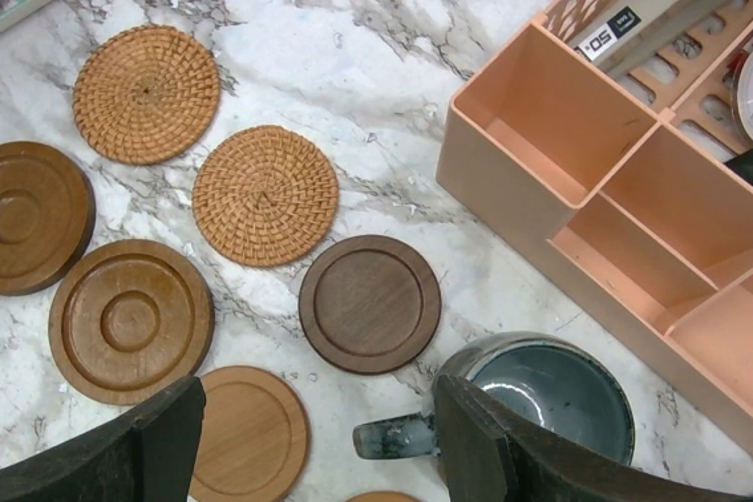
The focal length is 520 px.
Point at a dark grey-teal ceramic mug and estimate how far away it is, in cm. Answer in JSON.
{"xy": [539, 375], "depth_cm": 29.0}
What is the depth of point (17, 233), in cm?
35.7
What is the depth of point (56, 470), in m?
0.082
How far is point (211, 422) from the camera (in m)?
0.326
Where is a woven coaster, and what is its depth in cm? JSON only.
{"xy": [146, 89], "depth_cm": 37.0}
